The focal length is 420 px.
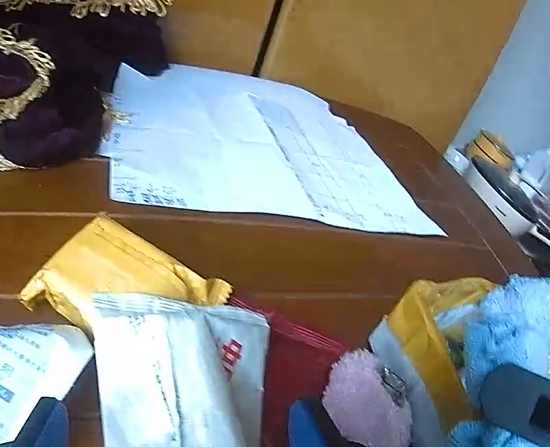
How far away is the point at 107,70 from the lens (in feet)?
1.138

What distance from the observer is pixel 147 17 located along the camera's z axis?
0.372 m

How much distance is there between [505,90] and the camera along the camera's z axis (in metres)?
1.438

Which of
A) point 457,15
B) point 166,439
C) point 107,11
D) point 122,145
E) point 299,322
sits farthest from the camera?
point 457,15

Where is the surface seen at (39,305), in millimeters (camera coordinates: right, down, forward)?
(-108, 36, 169)

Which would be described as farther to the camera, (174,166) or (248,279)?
(174,166)

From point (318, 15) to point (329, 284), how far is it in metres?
0.393

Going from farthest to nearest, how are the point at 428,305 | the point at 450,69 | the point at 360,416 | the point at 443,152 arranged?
the point at 443,152, the point at 450,69, the point at 428,305, the point at 360,416

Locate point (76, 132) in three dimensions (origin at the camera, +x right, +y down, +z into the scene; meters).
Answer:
(-0.126, -0.064, 0.250)

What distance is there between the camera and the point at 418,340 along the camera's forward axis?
190mm

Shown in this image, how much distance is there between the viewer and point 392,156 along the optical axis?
1.636ft

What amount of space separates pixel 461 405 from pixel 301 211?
182mm

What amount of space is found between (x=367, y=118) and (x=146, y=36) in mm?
329

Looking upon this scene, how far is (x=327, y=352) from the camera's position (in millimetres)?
205

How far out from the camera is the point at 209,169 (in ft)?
1.021

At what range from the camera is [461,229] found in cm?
43.0

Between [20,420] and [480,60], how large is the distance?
0.785m

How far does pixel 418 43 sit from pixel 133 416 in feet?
2.076

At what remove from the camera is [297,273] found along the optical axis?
0.259m

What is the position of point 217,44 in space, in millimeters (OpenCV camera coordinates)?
(-62, -230, 499)

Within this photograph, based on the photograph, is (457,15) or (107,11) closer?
(107,11)

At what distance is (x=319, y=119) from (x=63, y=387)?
429 millimetres

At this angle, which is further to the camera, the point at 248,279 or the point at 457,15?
the point at 457,15
